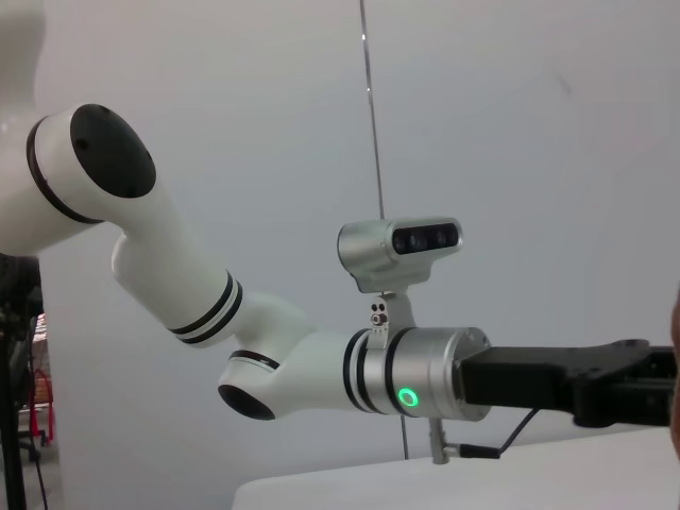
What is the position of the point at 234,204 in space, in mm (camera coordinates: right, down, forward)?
(-129, -60, 736)

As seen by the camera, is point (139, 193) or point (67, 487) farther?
point (67, 487)

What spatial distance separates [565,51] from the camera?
774 mm

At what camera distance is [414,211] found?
75.4 cm

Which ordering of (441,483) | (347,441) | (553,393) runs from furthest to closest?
(347,441) → (441,483) → (553,393)

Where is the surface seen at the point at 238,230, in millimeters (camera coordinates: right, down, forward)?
(-124, -30, 736)

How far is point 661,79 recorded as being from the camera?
782mm

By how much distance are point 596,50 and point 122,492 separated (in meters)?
0.746

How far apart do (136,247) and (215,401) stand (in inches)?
14.67

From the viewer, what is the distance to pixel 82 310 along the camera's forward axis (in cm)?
71.4

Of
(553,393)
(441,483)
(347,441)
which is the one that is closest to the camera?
(553,393)

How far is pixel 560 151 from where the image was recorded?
0.770 metres

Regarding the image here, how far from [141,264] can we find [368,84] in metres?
0.437

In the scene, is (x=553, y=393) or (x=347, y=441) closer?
(x=553, y=393)

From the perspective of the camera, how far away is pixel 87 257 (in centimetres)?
71.6

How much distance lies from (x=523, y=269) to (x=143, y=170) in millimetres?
509

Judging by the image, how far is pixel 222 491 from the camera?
0.722 meters

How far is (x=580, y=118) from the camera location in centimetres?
77.3

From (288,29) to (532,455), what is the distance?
1.808ft

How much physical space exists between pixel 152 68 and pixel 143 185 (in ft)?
1.323

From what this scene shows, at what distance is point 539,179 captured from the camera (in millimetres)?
767

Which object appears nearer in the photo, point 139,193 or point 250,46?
point 139,193

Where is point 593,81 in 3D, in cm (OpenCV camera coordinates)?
(29.4, -21.0, 77.6)
